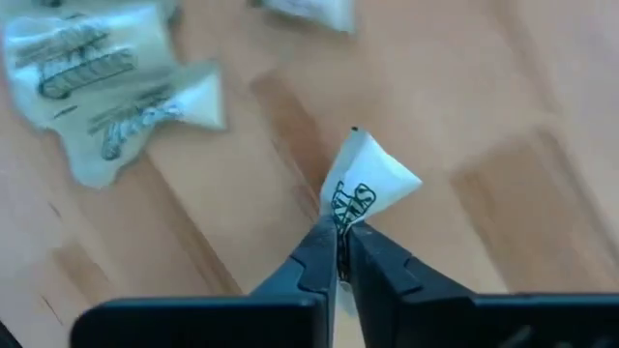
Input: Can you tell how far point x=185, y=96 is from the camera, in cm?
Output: Depth: 10.0 centimetres.
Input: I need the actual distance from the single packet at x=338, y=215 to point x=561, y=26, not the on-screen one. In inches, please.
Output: I get 3.6 inches.
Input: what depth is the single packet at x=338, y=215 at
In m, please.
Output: Approximately 0.101 metres.
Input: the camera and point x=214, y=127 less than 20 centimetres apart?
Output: Yes
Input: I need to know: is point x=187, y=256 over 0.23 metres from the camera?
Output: No
